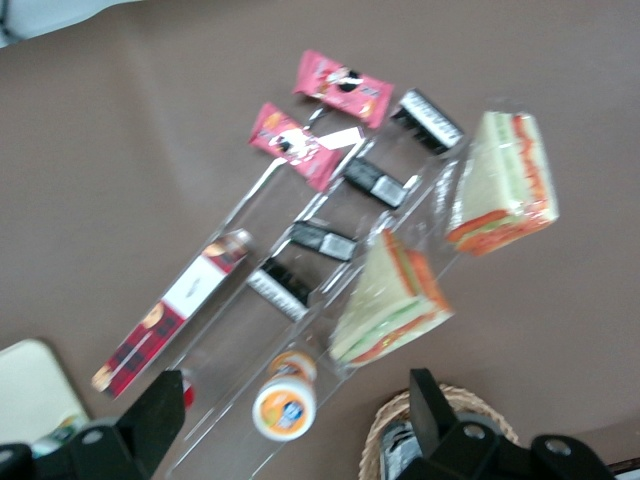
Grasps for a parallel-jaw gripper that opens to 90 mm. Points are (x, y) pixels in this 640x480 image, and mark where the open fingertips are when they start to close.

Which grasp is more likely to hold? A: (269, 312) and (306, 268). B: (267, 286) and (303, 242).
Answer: A

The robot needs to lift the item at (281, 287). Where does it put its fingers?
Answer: [[254, 263], [310, 313]]

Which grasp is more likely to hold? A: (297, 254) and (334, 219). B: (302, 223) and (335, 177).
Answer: A

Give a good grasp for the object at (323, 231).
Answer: [[315, 259], [330, 219]]

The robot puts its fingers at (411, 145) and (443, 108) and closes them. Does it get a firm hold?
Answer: Yes

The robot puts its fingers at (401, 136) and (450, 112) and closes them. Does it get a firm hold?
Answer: Yes

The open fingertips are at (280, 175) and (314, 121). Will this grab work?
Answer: Yes

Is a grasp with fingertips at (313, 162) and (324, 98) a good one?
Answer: No

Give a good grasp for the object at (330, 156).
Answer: [[282, 169], [310, 126]]

